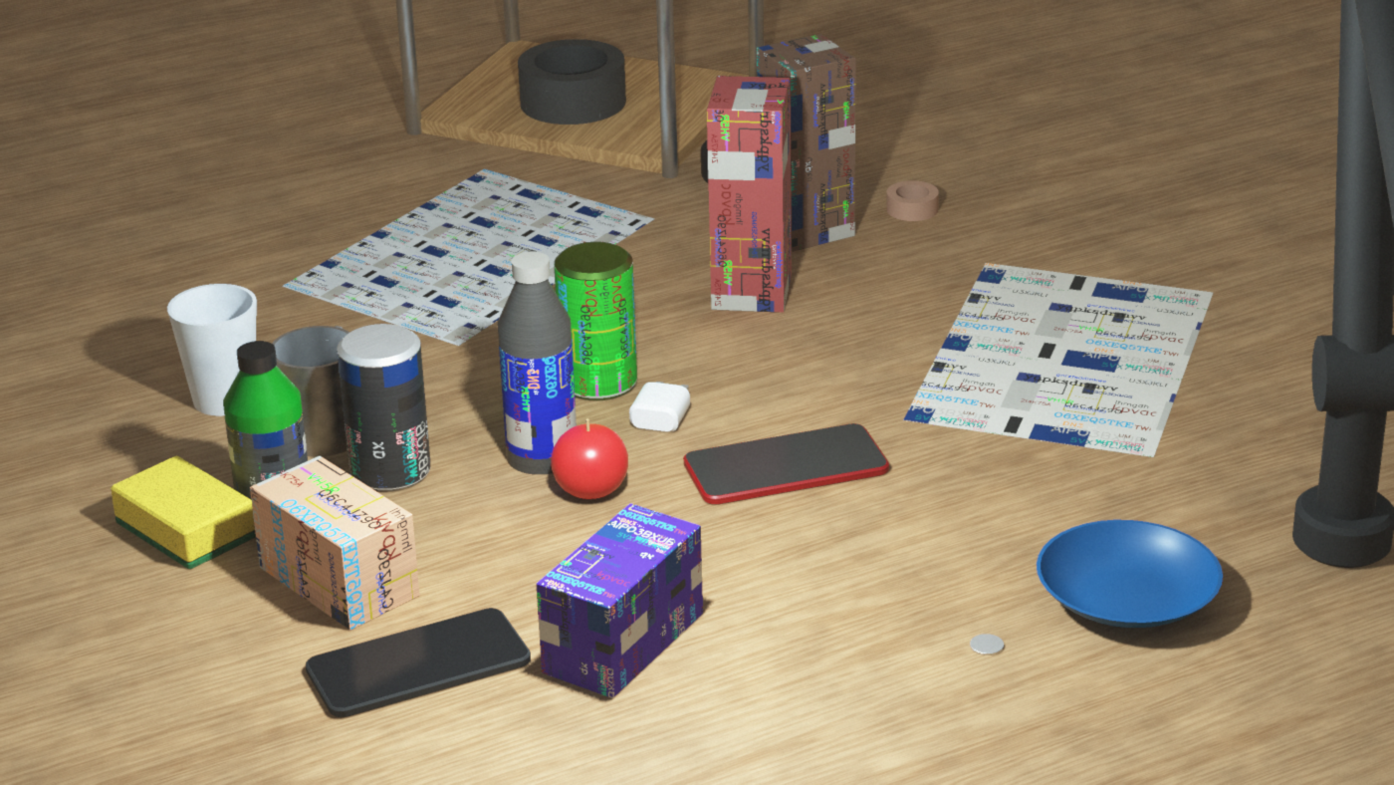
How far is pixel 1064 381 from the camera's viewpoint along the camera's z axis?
2301mm

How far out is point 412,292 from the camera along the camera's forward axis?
2469 millimetres

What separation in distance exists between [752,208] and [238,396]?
52.0 cm

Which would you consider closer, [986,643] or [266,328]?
[986,643]

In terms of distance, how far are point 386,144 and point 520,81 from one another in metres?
0.151

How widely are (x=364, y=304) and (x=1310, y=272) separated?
863 millimetres

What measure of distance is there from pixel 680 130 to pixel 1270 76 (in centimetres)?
63.7

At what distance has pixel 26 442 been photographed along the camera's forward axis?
2.252m

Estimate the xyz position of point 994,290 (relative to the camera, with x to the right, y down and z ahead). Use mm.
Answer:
(270, -93, 2446)

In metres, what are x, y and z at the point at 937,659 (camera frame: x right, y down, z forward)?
(0.174, 0.194, 1.955)

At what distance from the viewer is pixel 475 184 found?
104.87 inches

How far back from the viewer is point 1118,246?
2.516m

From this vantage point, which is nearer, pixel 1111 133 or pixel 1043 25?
pixel 1111 133

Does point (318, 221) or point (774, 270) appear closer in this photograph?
point (774, 270)

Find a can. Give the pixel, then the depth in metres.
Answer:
(599, 317), 2.246 metres

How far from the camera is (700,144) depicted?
2.733 m

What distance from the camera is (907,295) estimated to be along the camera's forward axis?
8.013 ft

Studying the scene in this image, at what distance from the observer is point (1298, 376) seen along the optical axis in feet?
7.544
